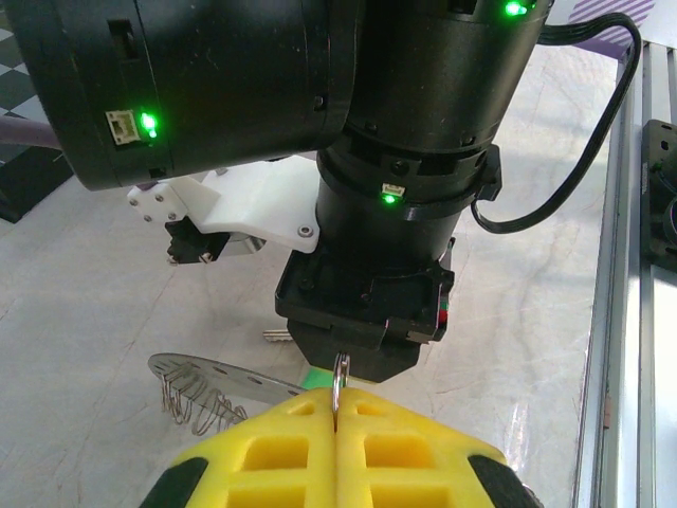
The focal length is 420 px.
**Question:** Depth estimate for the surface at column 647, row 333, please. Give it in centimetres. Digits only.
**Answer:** 27.9

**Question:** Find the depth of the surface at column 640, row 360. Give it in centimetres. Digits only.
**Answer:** 26.7

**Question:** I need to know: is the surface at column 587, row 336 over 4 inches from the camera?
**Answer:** yes

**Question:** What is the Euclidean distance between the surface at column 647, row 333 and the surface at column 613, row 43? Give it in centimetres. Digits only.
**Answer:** 48.0

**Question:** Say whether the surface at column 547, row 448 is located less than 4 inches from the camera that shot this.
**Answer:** no

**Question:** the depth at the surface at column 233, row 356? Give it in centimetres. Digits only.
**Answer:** 24.4

